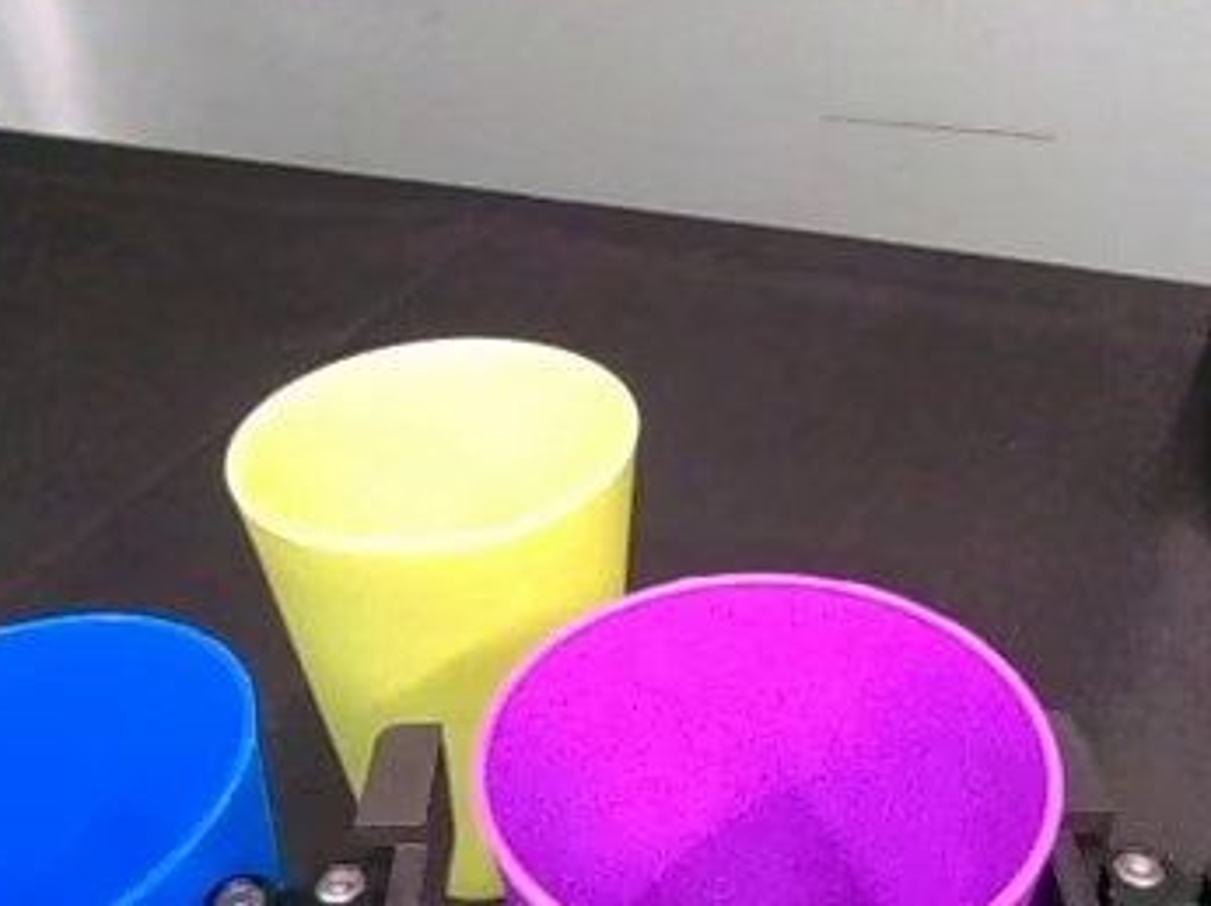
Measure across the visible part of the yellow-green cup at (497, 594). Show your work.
Physical span: about 5.3 cm
Edges: (304, 673), (625, 542)
Apparent span = sqrt((625 - 304)^2 + (673 - 542)^2) = 347 px
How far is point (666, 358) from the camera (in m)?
0.406
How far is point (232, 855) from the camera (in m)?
0.161
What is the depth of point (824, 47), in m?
0.712
